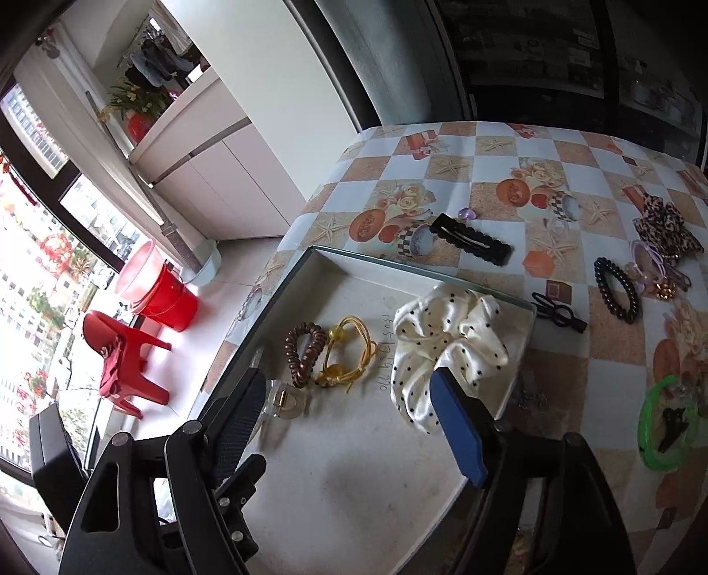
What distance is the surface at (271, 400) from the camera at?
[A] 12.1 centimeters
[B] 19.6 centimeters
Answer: B
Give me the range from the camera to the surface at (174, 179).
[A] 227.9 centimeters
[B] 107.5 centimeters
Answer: B
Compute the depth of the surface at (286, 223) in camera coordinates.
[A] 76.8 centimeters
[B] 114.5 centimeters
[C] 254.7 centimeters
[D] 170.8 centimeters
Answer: B
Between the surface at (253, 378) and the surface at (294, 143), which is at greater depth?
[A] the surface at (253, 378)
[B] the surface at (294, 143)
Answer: B
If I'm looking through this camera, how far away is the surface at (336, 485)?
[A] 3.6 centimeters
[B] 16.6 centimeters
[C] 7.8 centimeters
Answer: B
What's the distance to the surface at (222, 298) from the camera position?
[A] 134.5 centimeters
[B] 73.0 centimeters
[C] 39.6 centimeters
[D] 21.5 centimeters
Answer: A
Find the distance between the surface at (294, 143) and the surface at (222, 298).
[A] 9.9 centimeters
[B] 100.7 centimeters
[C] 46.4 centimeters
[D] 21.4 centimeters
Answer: B
